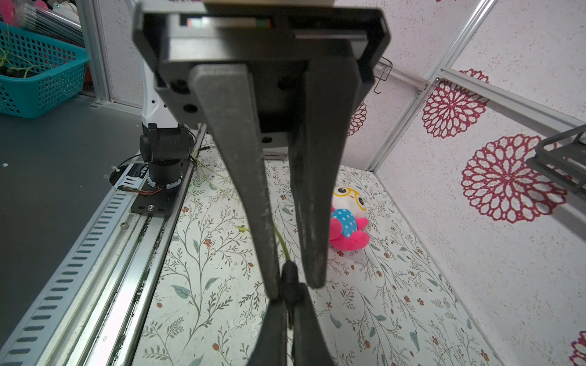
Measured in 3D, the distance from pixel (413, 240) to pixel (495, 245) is 19.2 cm.
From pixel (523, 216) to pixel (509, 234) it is 5.1 cm.
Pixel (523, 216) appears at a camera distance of 48.7 cm.
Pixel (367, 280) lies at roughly 48.8 cm from the camera.
